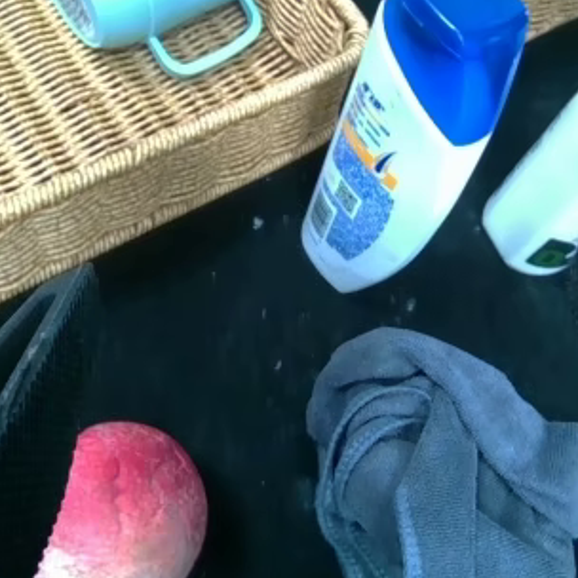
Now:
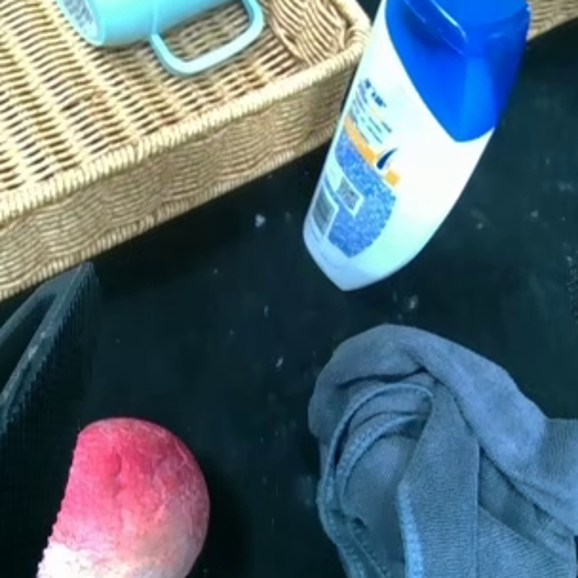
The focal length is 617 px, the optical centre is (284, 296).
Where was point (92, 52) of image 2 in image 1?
[89, 54]
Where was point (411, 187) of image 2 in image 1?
[409, 190]
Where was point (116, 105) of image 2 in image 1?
[114, 107]
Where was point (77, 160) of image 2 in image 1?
[74, 163]
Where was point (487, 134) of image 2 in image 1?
[485, 138]
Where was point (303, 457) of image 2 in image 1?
[301, 460]
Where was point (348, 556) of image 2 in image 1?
[347, 559]
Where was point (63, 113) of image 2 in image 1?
[61, 115]
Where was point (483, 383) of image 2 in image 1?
[481, 386]
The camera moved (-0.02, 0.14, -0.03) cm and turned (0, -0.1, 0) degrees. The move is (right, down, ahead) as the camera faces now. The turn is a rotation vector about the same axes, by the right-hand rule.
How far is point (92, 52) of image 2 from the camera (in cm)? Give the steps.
In image 1: (89, 54)
Lens distortion: small
Without the rotation = (89, 54) rotated by (0, 0.1, 0) degrees = (90, 54)
Shift in x = 90 - 92 = -2 px, too small to triangulate
Estimated depth ~ 34.5 cm
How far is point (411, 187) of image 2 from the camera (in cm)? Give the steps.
In image 1: (409, 190)
Lens distortion: small
Without the rotation = (409, 190) rotated by (0, 0.1, 0) degrees = (410, 190)
Shift in y = 190 - 187 = 3 px, too small to triangulate
Estimated depth ~ 22.7 cm
